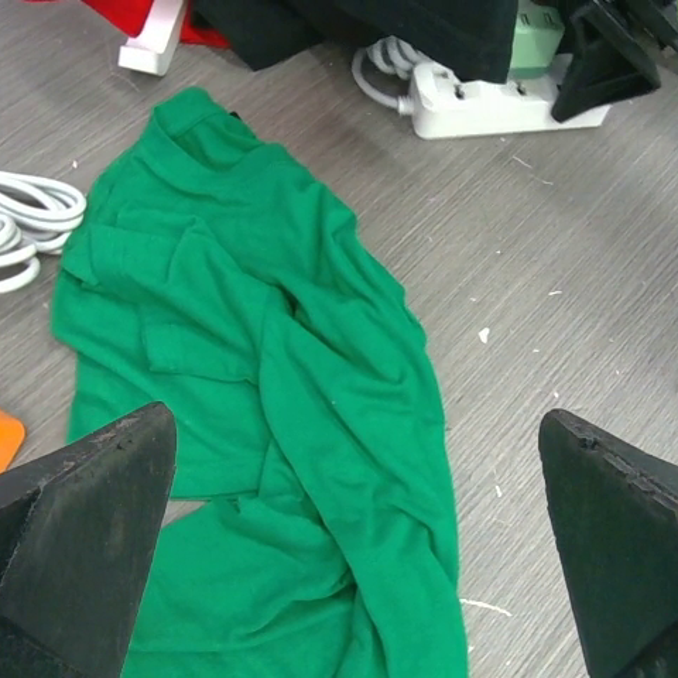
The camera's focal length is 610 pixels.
How far away is the white power strip seen at (459, 109) from the hand's fingertips?
=> 36.4cm
Operator question: is the green cloth seen at (235, 317) on the right of the gripper?
=> No
How much more must the gripper move forward for its fingers to be level with the green cloth seen at (235, 317)?
=> 17.8cm
